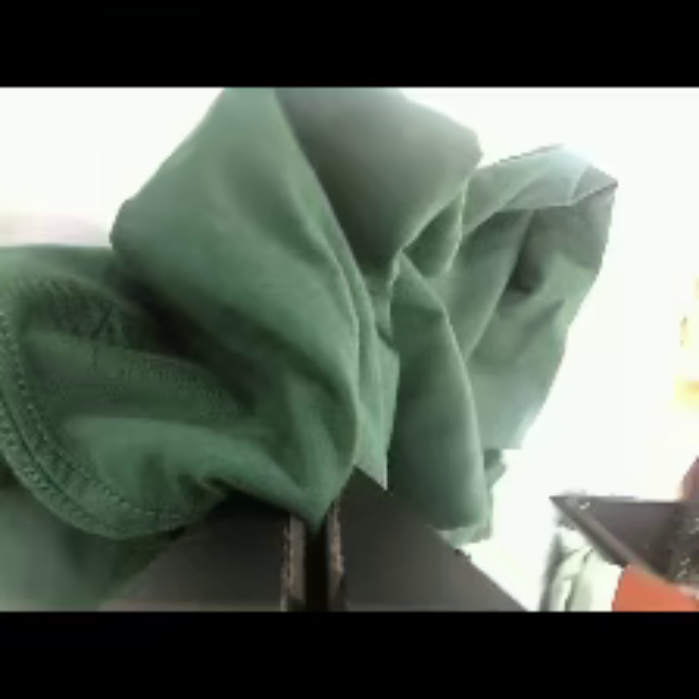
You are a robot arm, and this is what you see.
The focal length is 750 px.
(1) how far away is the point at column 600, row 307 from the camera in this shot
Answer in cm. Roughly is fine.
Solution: I'd estimate 67 centimeters.
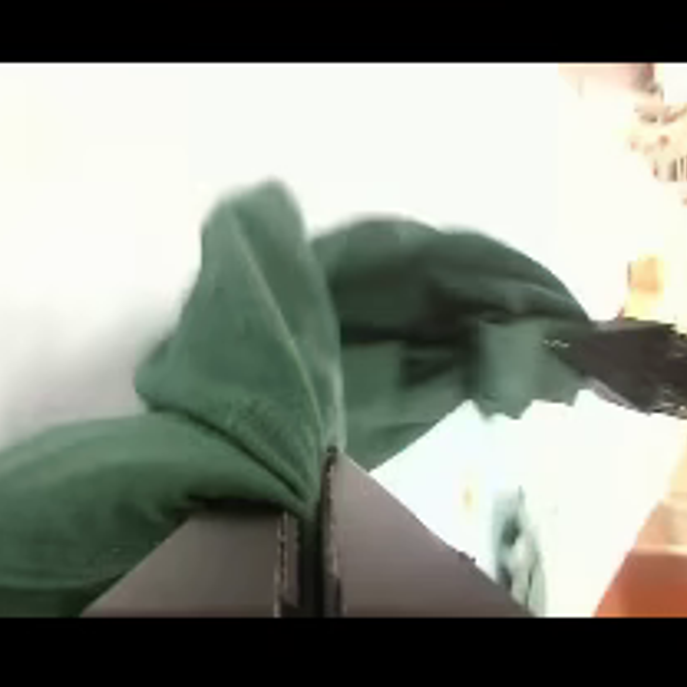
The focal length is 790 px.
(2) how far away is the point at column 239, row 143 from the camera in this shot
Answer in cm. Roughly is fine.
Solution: I'd estimate 49 centimeters.
